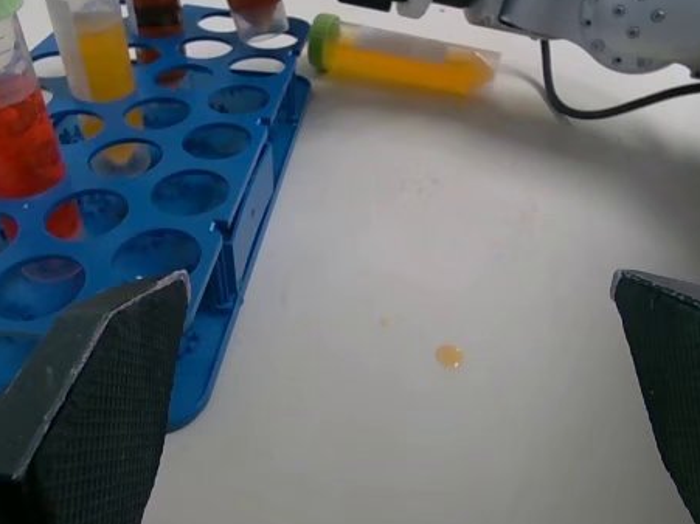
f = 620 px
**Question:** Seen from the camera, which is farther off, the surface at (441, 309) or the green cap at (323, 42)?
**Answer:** the green cap at (323, 42)

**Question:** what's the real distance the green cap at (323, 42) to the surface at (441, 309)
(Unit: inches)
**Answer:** 8.1 inches

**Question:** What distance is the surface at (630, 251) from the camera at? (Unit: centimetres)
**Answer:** 27.1 centimetres

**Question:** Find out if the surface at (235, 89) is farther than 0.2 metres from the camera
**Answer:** yes

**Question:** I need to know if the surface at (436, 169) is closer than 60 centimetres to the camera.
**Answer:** yes

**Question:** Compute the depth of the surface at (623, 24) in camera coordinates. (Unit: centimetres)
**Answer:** 29.2 centimetres

